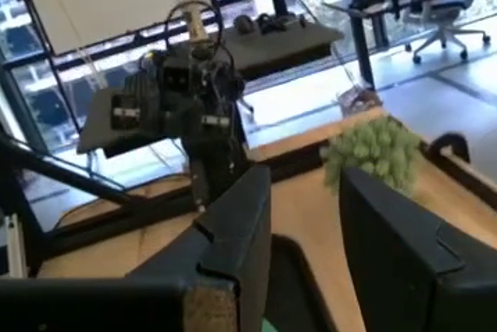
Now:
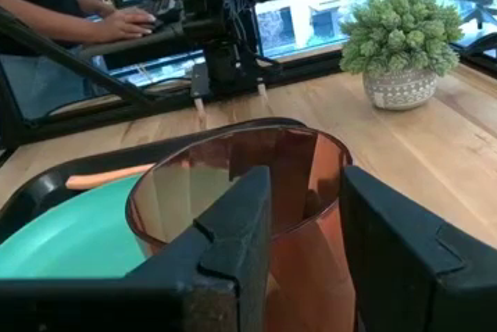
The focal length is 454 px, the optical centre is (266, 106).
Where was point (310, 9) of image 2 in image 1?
hidden
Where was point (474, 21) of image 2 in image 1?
[437, 42]
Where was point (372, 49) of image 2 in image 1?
hidden
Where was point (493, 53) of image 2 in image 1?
[449, 150]
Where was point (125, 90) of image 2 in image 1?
[132, 202]
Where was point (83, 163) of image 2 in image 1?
hidden
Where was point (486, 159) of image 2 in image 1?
hidden
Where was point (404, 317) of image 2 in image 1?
on the gripper
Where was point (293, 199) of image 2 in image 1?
out of view
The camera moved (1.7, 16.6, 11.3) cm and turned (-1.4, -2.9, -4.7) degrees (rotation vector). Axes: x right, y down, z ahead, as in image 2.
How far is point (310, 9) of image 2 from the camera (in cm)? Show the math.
Same point in image 1: hidden, so can't triangulate
Estimated depth ≈ 309.4 cm
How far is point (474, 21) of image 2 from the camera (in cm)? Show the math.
Same point in image 1: (437, 42)
Lens distortion: small
Without the rotation = (437, 42) rotated by (1.4, 2.9, 4.7) degrees = (470, 45)
Parallax in y = 45 - 21 = 24 px
Pixels from centre = 45 - 106 = -61 px
Depth = (focal length * move down - pixels from centre * move ahead) / parallax = (454 * 16.6 - (-61) * 11.3) / 24 = (7536.4 - (-689.3)) / 24 = 8225.7 / 24 = 342.7 cm
